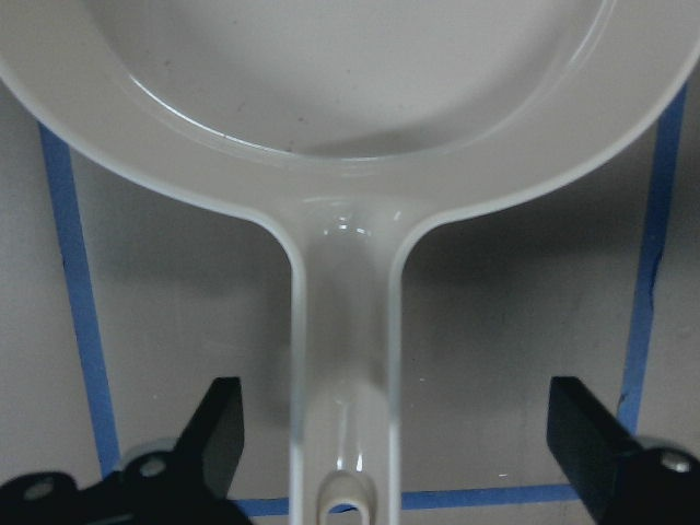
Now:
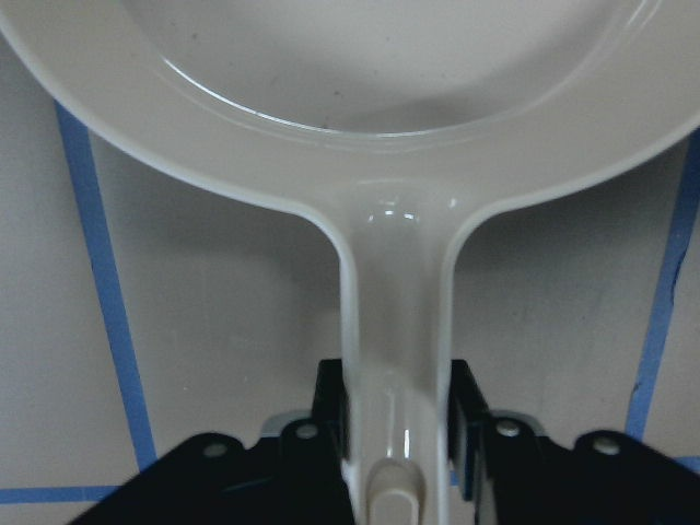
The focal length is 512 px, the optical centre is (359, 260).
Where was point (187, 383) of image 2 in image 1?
[158, 393]
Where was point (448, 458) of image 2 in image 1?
moved
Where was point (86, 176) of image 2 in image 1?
[62, 176]
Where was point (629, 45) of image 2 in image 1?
[589, 47]
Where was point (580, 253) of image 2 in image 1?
[555, 255]
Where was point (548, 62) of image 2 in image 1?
[513, 66]
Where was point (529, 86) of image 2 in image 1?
[497, 90]
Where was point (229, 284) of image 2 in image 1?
[202, 288]
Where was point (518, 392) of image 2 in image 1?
[501, 403]
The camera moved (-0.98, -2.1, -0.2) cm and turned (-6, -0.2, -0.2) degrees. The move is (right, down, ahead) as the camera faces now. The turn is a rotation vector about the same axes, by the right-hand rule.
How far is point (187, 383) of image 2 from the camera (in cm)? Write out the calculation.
Match in image 1: (158, 393)
Lens distortion: small
Without the rotation = (158, 393) rotated by (6, 0.2, 0.2) degrees = (164, 336)
Parallax in y = 336 - 383 = -47 px
Pixels from centre = 336 - 260 = 76 px
Depth = (focal length * move down - pixels from centre * move ahead) / parallax = (512 * (-2.1) - 76 * (-0.2)) / (-47) = (-1075.2 - (-15.2)) / (-47) = -1060 / (-47) = 22.6 cm
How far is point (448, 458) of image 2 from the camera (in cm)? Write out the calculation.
Match in image 1: it moved, so can't triangulate
Depth: about 14.7 cm
